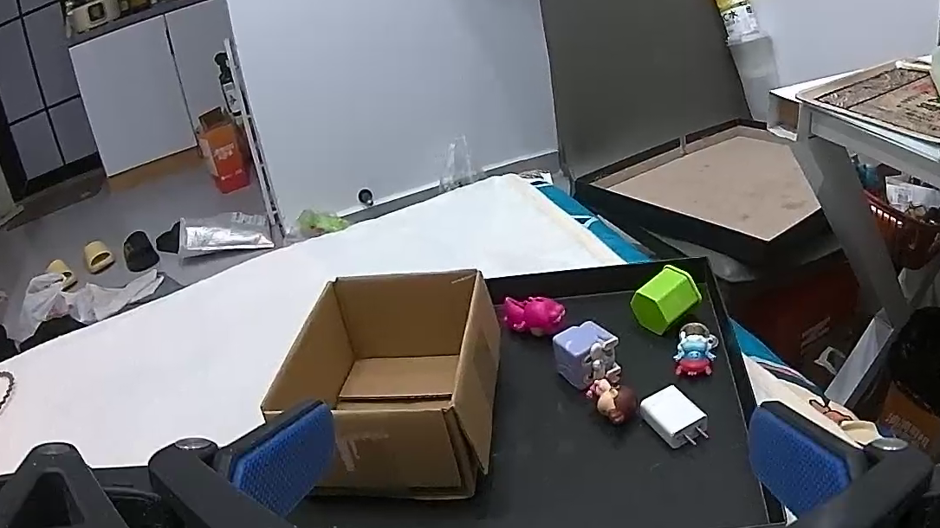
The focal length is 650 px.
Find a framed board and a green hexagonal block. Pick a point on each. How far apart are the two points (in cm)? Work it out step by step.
Framed board: pixel (704, 189), depth ≈ 95.0 cm
Green hexagonal block: pixel (664, 295), depth ≈ 61.1 cm
Gap across the image ≈ 18.5 cm
Depth gap = 95.0 − 61.1 = 33.9 cm
Total distance = √(gap across the image² + depth gap²) = √(18.5² + 33.9²) = 38.6 cm
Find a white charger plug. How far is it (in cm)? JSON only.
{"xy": [676, 415], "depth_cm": 50.8}
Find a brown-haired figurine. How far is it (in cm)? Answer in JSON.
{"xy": [612, 401], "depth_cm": 52.2}
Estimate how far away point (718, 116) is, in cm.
118.2
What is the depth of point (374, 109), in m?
1.801
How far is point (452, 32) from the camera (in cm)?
180.6
